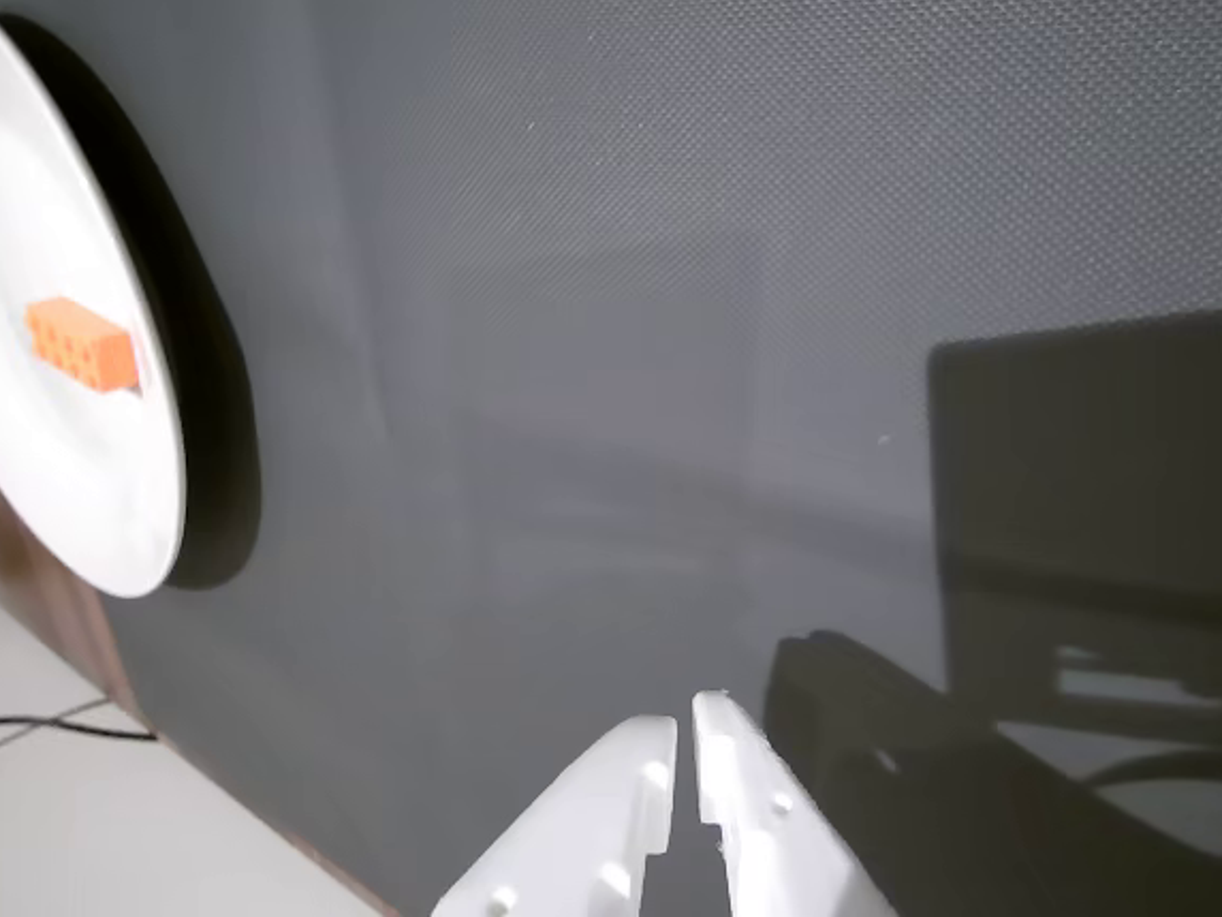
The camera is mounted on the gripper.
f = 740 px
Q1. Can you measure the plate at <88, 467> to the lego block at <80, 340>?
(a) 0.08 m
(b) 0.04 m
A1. (a)

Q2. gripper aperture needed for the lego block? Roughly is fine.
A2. 0.02 m

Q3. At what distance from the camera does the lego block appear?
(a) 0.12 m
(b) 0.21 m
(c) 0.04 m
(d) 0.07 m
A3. (b)

